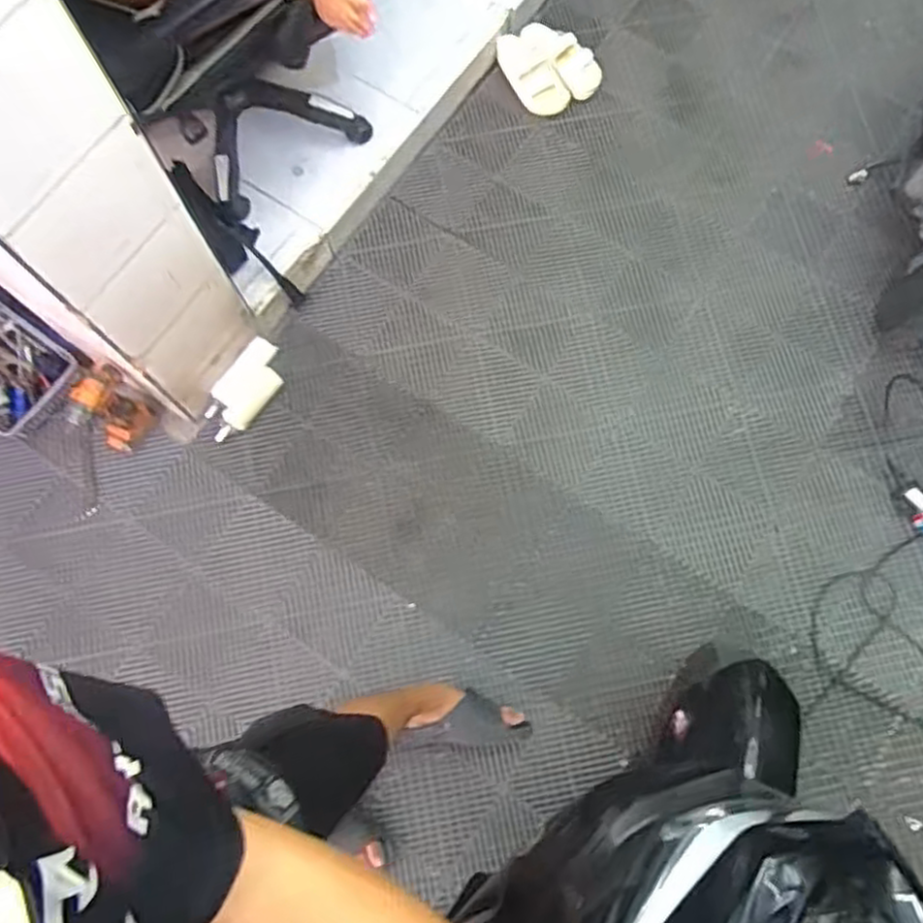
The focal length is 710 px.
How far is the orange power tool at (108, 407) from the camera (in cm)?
153.6
